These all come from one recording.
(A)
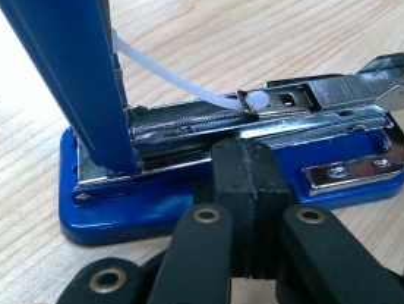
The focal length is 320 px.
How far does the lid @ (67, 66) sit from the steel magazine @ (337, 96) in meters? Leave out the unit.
0.086
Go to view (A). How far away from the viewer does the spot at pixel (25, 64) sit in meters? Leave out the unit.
0.161
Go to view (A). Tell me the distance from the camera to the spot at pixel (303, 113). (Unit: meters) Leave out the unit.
0.108
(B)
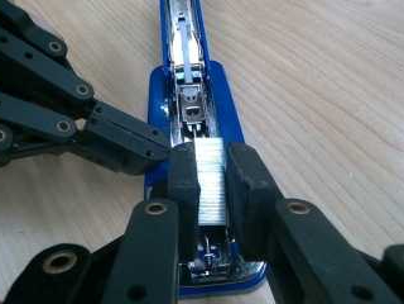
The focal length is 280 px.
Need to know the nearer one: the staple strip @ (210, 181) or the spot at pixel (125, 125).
staple strip @ (210, 181)
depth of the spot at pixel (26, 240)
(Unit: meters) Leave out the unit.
0.136
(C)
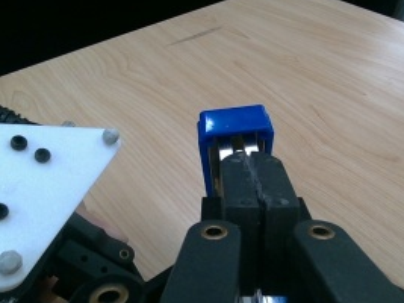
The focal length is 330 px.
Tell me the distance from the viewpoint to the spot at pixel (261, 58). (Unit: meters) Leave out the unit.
0.399
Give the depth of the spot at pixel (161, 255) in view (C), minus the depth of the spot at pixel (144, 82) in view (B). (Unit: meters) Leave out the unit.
0.038
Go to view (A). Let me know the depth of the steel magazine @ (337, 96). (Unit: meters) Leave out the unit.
0.109
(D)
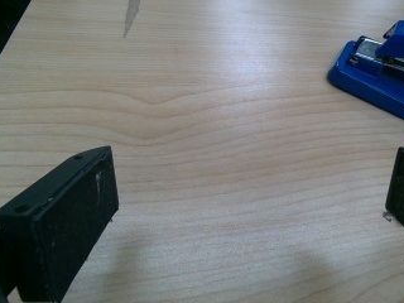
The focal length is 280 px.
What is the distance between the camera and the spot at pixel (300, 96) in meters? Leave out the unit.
0.164
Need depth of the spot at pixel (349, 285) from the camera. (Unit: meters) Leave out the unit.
0.101
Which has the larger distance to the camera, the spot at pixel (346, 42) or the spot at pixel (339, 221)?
spot at pixel (346, 42)
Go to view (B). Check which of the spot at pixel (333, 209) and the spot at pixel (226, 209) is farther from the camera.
spot at pixel (333, 209)
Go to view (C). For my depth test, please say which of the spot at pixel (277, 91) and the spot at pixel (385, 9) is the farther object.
spot at pixel (385, 9)
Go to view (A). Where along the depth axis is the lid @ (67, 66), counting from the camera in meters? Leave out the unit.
0.065
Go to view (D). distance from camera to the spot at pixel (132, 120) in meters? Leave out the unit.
0.146
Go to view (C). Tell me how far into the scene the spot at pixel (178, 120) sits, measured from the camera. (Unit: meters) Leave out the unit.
0.326
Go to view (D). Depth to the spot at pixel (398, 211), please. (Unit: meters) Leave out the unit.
0.073
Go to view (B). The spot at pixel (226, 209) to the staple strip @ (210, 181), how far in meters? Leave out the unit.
0.011
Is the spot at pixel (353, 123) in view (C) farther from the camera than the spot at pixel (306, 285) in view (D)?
yes
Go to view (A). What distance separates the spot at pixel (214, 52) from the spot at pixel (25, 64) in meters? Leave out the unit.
0.097
